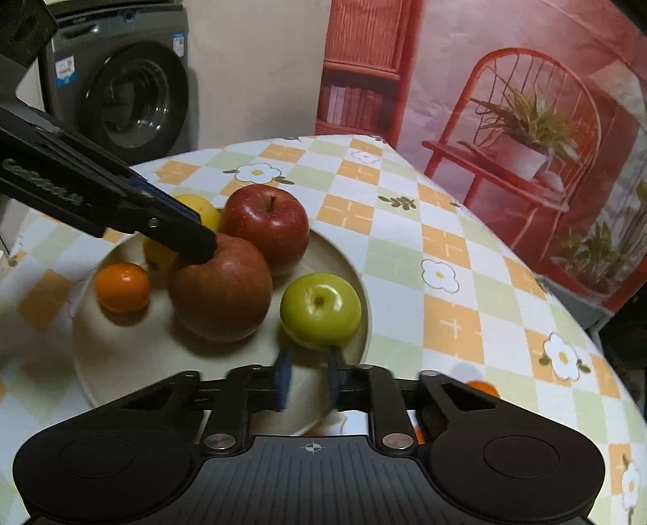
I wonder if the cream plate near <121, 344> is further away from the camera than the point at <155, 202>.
yep

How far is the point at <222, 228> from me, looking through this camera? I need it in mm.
202

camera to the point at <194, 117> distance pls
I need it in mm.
1098

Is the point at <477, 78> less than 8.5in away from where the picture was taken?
nope

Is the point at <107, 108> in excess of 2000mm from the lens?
nope

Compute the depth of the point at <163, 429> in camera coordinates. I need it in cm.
5.6

